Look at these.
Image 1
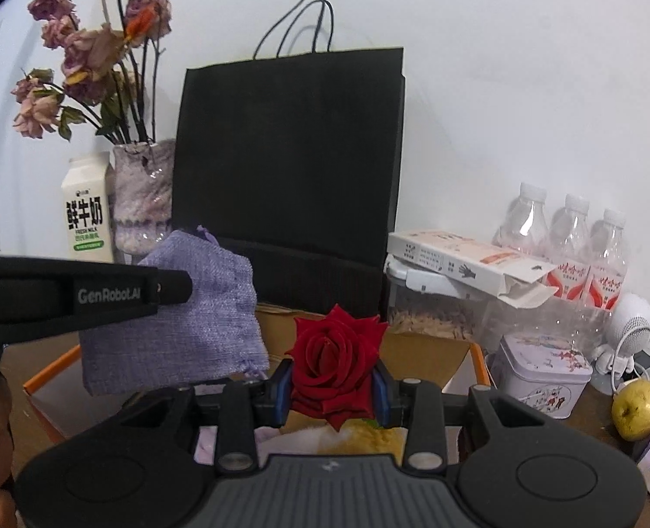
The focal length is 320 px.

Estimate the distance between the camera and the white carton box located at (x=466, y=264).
25.8 centimetres
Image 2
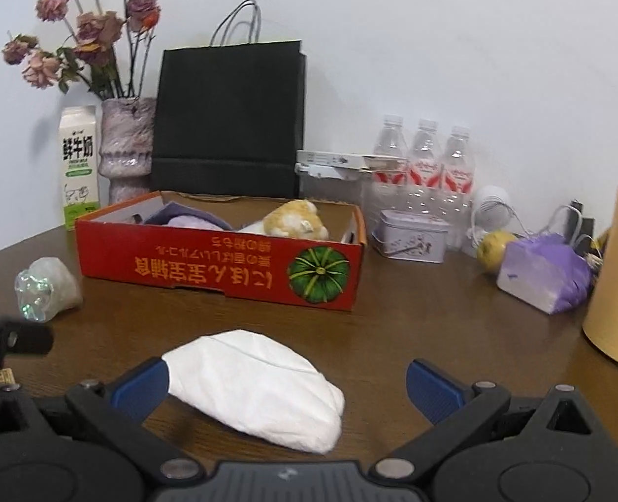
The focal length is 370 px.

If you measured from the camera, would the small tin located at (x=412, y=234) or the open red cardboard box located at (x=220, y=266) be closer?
the open red cardboard box
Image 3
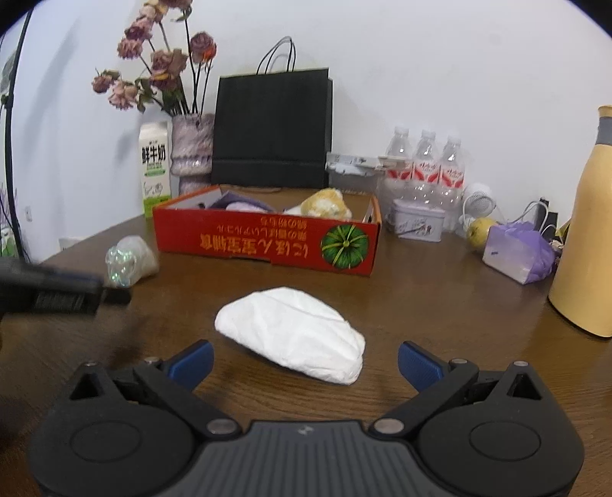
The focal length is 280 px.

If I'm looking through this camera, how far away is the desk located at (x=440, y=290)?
33.5 centimetres
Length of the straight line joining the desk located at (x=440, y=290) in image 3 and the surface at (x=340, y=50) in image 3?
58.3 centimetres
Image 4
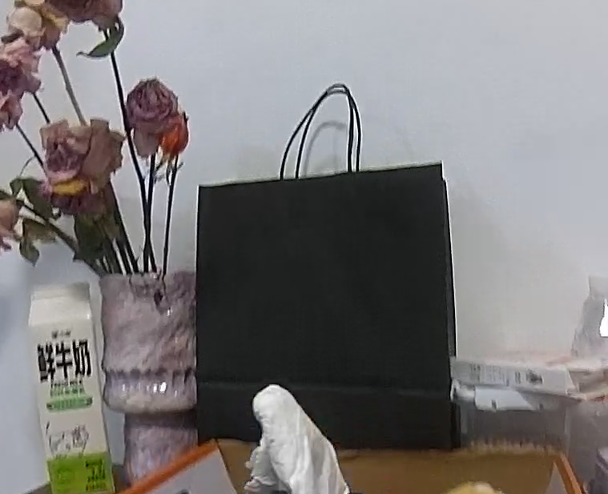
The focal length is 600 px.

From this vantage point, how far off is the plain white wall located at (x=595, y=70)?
58.4 centimetres
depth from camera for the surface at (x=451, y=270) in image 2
52.4 centimetres
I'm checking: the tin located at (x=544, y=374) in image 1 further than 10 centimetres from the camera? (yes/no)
yes
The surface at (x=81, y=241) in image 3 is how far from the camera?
45.3 centimetres
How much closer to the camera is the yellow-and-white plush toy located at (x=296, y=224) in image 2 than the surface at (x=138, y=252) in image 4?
35.2 centimetres
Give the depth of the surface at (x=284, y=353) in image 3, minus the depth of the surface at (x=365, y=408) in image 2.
-3.6 centimetres
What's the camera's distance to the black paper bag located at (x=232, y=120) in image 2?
55.5 centimetres
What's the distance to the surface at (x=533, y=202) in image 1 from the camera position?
30.5 centimetres
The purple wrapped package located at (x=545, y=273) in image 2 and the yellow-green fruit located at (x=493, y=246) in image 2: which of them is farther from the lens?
the yellow-green fruit
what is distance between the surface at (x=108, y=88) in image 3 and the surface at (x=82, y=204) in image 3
57.4 centimetres
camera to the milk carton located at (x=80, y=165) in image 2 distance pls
56.2 centimetres
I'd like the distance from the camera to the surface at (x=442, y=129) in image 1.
34.4 centimetres
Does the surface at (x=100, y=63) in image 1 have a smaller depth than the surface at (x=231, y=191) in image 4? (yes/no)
yes
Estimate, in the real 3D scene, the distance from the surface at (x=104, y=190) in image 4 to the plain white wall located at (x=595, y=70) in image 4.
53.0 centimetres
